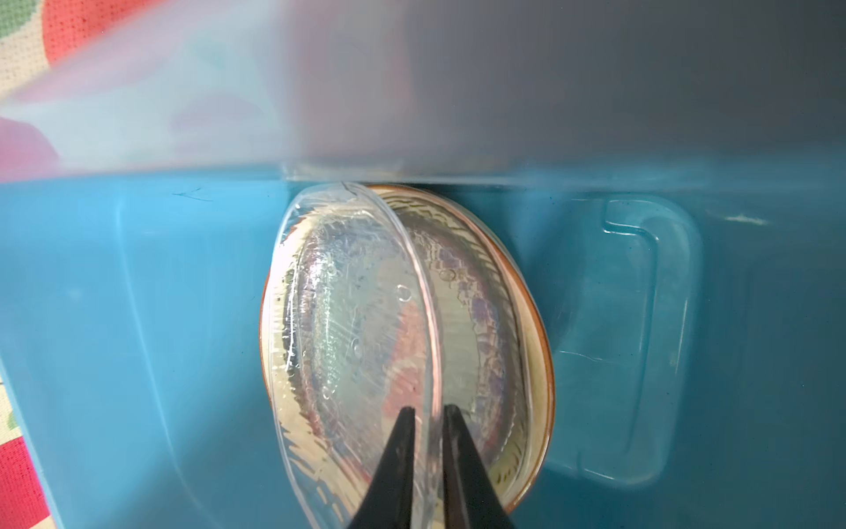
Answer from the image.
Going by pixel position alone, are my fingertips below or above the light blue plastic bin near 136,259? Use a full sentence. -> In the image, the fingertips are below the light blue plastic bin near 136,259.
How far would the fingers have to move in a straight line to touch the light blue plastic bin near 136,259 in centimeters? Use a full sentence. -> The light blue plastic bin near 136,259 is located 19.8 cm from the end effector's fingertips.
